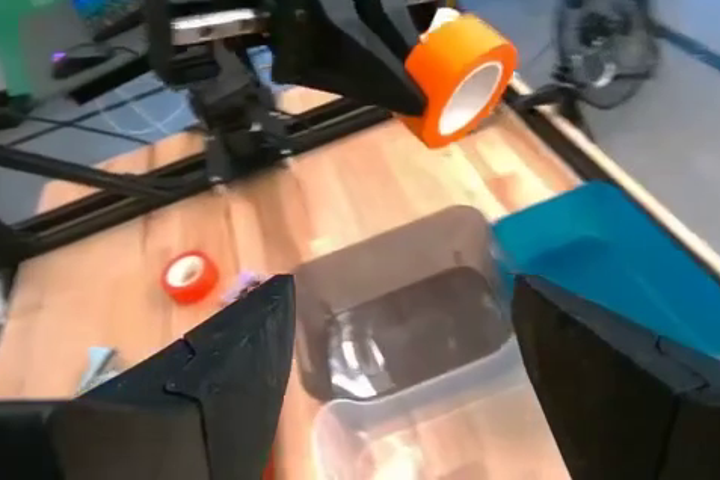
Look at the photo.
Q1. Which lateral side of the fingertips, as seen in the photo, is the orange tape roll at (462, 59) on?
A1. right

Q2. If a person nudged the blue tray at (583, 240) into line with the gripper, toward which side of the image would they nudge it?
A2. left

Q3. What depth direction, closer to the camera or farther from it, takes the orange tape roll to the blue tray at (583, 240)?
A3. farther

